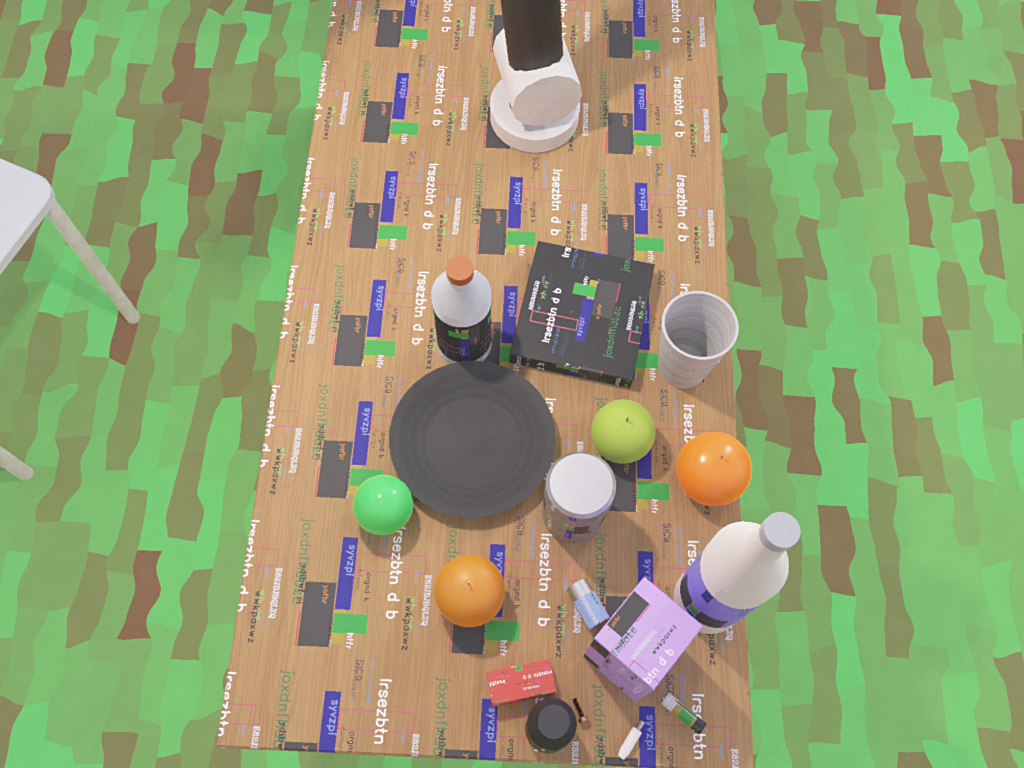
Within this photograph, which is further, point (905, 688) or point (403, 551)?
point (905, 688)

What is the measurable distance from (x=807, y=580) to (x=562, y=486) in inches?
39.68

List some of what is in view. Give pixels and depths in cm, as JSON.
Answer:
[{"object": "bottle", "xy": [737, 571], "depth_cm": 86.2}, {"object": "plug", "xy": [630, 740], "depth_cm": 99.7}]

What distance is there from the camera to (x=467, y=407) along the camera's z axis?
1.15 m

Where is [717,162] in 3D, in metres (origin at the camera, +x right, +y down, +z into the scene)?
(0.280, -0.301, 1.303)

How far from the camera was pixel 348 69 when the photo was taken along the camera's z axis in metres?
1.35

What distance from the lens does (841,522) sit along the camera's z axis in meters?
1.88

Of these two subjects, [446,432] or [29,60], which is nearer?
[446,432]

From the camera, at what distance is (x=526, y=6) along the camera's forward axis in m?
1.09

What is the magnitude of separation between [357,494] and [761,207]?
142.8 centimetres

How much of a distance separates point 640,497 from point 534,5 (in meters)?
0.58

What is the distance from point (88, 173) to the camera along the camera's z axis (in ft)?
7.11

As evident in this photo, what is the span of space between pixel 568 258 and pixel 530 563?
15.22 inches

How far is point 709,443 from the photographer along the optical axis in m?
1.06

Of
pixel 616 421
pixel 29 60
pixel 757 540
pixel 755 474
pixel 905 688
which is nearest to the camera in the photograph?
pixel 757 540

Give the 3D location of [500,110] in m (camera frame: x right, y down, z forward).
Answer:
(-0.015, -0.368, 1.288)

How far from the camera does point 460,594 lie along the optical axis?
997 millimetres

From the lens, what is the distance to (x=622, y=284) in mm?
1196
